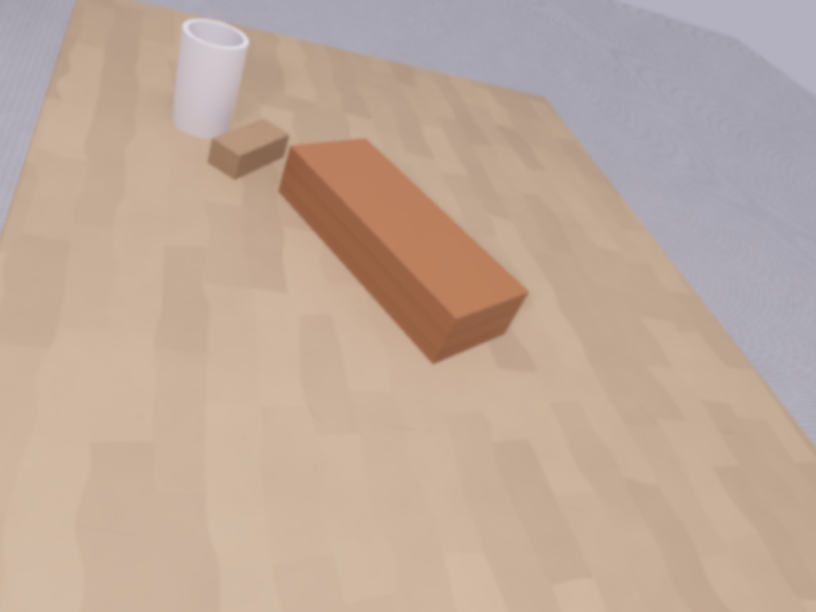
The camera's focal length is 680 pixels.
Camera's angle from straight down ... 51°
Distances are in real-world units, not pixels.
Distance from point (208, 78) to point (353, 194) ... 16.5 centimetres
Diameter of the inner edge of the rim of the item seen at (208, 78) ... 4.6 centimetres
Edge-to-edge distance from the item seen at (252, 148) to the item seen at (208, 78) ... 2.2 centimetres
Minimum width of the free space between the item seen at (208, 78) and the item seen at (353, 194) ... 8.5 centimetres
